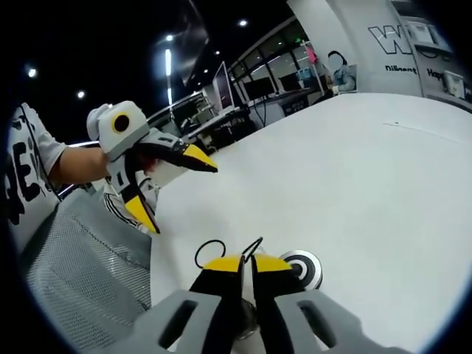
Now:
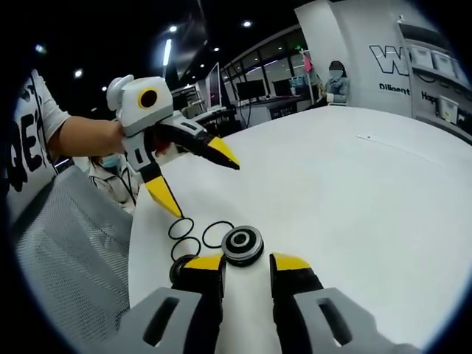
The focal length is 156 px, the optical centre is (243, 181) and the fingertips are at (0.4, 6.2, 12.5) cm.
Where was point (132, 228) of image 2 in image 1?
[151, 251]
